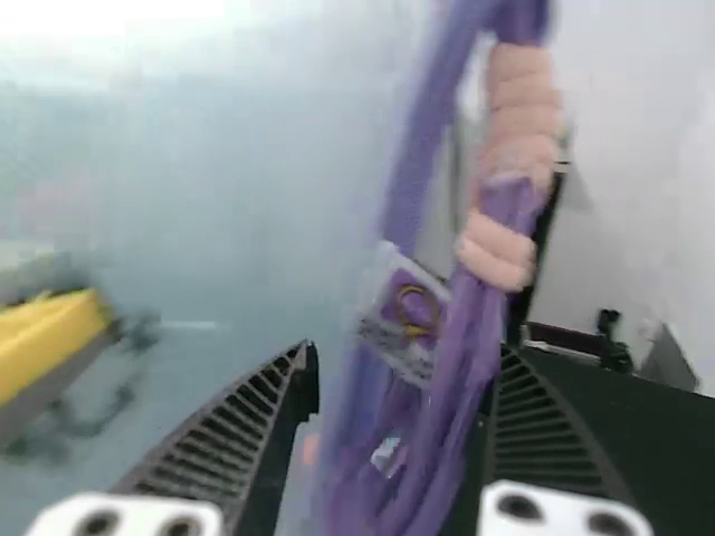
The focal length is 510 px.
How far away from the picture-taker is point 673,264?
131.2 centimetres

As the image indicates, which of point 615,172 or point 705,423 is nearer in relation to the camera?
point 705,423

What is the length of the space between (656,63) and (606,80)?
0.440 ft

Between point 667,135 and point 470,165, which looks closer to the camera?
point 470,165

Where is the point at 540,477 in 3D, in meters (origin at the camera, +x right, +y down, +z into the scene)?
(0.031, 0.034, 0.082)

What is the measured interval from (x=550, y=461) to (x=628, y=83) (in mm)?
1702

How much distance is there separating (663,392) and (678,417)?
0.107 feet

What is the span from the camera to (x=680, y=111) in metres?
1.427

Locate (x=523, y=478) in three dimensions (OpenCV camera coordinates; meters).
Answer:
(0.028, 0.035, 0.081)

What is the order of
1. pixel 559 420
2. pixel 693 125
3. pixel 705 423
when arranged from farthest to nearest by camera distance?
pixel 693 125, pixel 705 423, pixel 559 420

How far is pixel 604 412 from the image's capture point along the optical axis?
0.433m

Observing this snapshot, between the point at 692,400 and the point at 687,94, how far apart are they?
4.227 feet

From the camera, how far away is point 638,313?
146.8 cm

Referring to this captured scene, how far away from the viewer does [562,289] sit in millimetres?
1729

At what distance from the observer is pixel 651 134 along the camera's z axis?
148.1cm

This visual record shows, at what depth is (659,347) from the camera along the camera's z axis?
1.269 meters

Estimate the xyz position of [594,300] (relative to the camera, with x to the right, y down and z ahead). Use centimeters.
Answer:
(81.1, 12.4, 168.0)

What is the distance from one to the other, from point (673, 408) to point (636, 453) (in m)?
0.084

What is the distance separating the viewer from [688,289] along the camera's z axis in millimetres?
1190

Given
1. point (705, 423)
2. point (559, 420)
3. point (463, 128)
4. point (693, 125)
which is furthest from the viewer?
point (693, 125)

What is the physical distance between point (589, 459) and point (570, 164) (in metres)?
1.712

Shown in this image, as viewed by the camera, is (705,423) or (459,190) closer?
(705,423)

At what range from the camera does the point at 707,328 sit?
1059 millimetres
